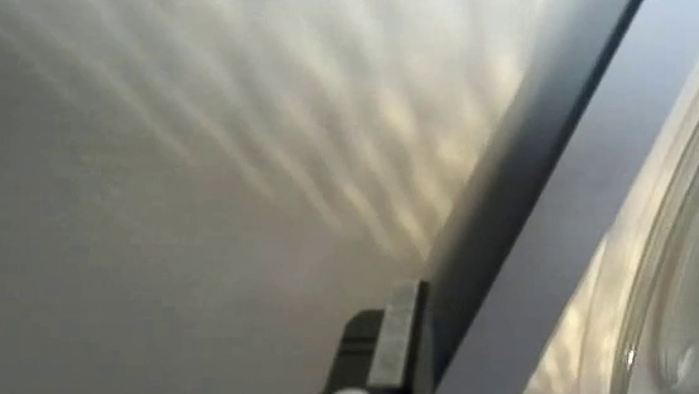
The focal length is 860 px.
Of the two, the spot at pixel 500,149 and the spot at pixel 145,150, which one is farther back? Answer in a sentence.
The spot at pixel 500,149 is the farther one.
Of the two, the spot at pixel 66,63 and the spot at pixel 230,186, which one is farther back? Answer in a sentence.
The spot at pixel 230,186 is the farther one.
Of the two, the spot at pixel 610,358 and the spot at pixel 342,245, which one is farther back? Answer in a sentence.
The spot at pixel 610,358 is the farther one.
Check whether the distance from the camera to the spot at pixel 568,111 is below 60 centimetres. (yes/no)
Yes.
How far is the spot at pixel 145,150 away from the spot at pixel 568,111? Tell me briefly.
roughly 14.6 centimetres
